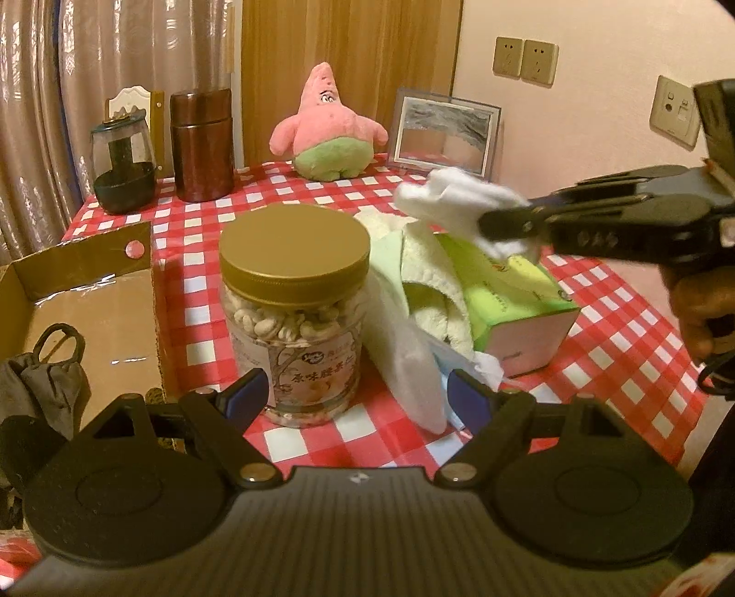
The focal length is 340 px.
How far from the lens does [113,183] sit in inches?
18.06

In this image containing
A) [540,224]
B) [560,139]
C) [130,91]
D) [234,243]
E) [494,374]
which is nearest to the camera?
[540,224]

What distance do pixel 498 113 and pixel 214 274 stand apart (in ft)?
2.005

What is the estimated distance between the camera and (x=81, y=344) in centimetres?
26.3

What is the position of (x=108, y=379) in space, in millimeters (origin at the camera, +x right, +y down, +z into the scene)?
(-229, 81, 244)

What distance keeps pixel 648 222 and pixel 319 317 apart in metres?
0.170

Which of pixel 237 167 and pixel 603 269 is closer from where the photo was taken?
pixel 603 269

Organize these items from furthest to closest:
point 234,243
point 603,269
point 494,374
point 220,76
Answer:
1. point 220,76
2. point 603,269
3. point 494,374
4. point 234,243

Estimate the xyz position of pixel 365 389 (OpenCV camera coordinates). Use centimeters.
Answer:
(0.5, 8.2, 27.6)

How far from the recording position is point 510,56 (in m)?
0.538

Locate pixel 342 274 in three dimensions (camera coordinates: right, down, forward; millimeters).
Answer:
(-9, -9, 181)

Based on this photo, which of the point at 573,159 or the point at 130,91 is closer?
the point at 573,159

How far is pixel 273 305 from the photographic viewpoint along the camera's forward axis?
178 mm

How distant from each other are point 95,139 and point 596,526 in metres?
0.679

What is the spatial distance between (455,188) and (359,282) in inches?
3.29

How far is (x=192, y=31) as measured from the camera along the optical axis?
0.976m

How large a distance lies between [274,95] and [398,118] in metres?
0.262

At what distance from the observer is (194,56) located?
1051 millimetres

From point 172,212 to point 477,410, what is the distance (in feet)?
1.836

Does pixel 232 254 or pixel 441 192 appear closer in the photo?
pixel 232 254

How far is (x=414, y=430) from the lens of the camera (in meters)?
0.246

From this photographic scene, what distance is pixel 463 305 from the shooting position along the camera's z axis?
235mm

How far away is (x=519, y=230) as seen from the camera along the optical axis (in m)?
0.183
